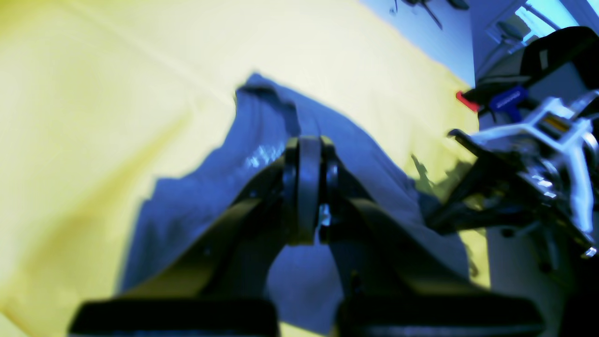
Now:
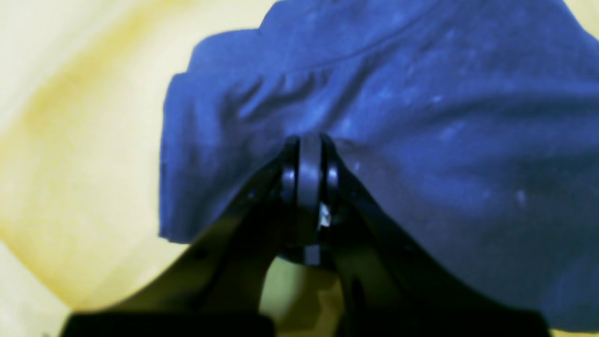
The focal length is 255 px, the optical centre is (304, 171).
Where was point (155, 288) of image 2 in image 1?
on the gripper
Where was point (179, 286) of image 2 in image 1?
on the gripper
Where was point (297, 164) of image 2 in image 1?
on the gripper
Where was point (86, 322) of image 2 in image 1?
on the gripper
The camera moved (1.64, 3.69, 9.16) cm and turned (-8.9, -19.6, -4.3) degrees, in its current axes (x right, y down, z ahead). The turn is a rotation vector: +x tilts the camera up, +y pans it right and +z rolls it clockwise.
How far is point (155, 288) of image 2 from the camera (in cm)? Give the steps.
Same point in image 1: it moves with the camera, so can't triangulate
Estimated depth ≈ 5.3 cm
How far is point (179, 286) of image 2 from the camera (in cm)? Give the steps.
Same point in image 1: it moves with the camera, so can't triangulate
Estimated depth ≈ 5.4 cm
